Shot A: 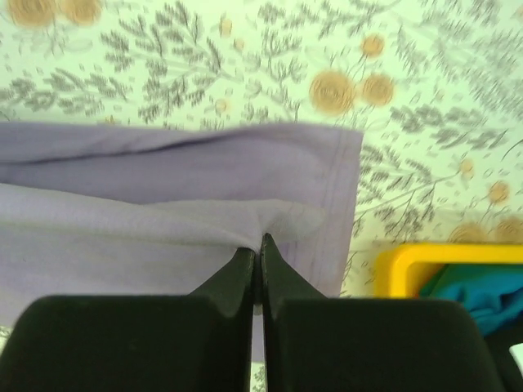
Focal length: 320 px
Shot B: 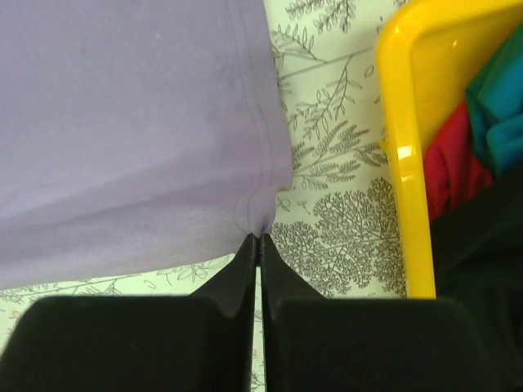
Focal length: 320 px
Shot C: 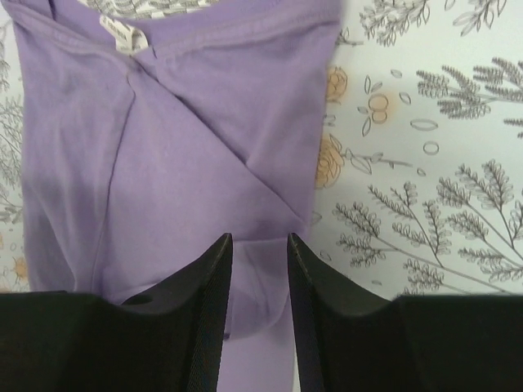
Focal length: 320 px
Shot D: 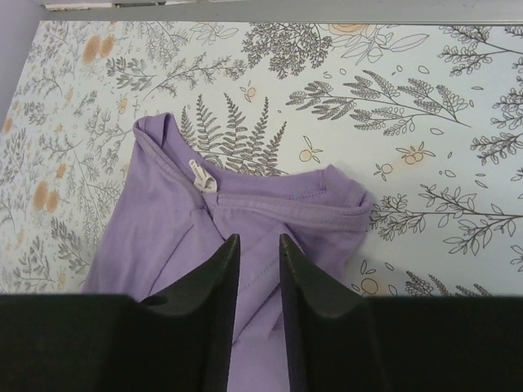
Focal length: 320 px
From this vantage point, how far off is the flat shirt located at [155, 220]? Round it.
27 cm
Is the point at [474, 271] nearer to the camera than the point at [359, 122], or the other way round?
The point at [474, 271]
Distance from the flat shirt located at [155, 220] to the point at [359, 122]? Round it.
18 cm
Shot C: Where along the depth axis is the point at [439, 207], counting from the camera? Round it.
15 cm
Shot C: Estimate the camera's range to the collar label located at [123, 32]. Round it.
19 cm
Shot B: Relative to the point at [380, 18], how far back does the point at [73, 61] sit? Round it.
3 cm
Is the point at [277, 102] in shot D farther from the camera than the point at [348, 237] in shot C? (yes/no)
Yes
